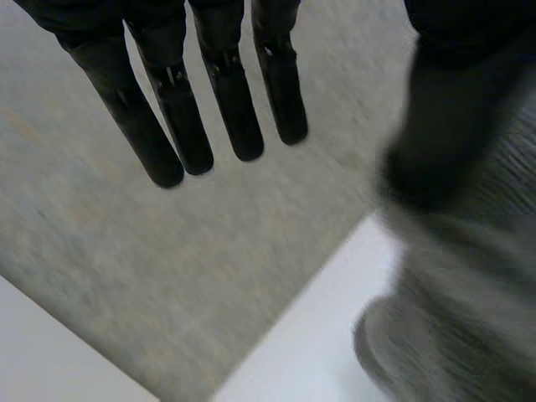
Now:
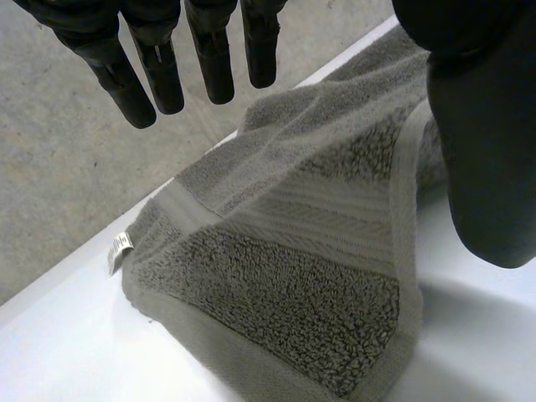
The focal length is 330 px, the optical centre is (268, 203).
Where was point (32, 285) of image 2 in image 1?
[244, 364]
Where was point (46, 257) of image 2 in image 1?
[249, 338]
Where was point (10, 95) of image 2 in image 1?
[206, 209]
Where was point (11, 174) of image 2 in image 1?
[215, 272]
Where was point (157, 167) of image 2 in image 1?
[325, 240]
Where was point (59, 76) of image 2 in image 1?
[236, 183]
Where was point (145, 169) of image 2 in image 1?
[315, 245]
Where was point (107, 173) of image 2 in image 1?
[285, 256]
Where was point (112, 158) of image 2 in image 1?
[286, 242]
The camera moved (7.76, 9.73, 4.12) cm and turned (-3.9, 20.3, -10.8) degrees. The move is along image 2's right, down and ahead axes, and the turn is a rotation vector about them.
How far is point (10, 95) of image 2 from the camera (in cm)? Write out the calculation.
Match in image 1: (206, 209)
Lens distortion: small
With the camera's turn undone = (206, 209) rotated by (3.9, -20.3, 10.8) degrees = (73, 160)
Disparity in y = 160 − 95 = 65 px
Pixels from centre = 160 − 203 = -43 px
Depth = (focal length × move down − pixels from centre × move ahead) / disparity = (330 × 9.73 − (-43) × 4.12) / 65 = (3210.9 − (-177.16)) / 65 = 3388.06 / 65 = 52.1 cm
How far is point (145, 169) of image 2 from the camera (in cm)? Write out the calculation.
Match in image 1: (315, 245)
Lens distortion: small
With the camera's turn undone = (315, 245) rotated by (3.9, -20.3, 10.8) degrees = (191, 220)
Disparity in y = 220 − 169 = 51 px
Pixels from centre = 220 − 203 = 17 px
Depth = (focal length × move down − pixels from centre × move ahead) / disparity = (330 × 9.73 − 17 × 4.12) / 51 = (3210.9 − 70.04) / 51 = 3140.86 / 51 = 61.6 cm
